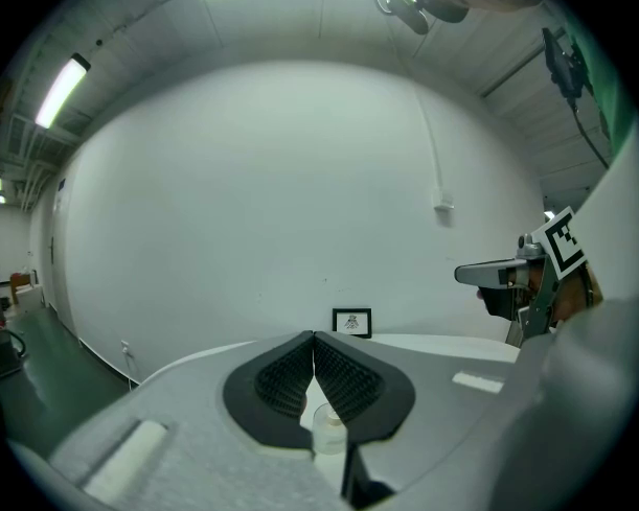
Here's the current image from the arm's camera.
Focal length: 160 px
Q1. Find the depth of the spot at pixel 383,184. In inches, please. A rough figure will do.
A1. 23 in.

Q2. How far is the spot at pixel 378,138 from where the picture was taken? In inches, please. A rough figure will do.
A2. 23 in.

Q3. Guess how far the spot at pixel 426,224 is from the lens. In inches, please. A rough figure will do.
A3. 24 in.

Q4. What's the camera depth reading for the spot at pixel 298,266? In inches, please. A rough figure will do.
A4. 23 in.

Q5. How far off is the spot at pixel 182,203 from whoever took this picture? In inches, please. A rough figure will do.
A5. 22 in.

Q6. I want to know how far the spot at pixel 442,288 is from the camera. In inches, please. A rough figure will do.
A6. 24 in.

